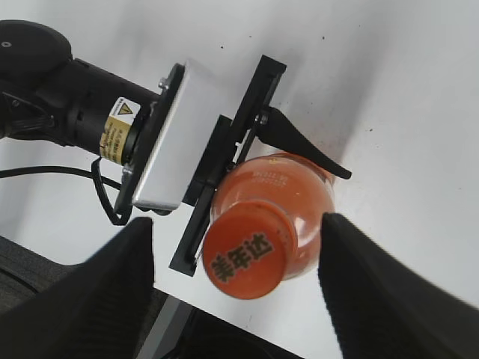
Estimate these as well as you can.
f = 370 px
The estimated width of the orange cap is 3 centimeters.
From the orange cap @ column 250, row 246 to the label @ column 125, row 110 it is 15 centimeters.
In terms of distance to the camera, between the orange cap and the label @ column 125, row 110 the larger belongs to the label.
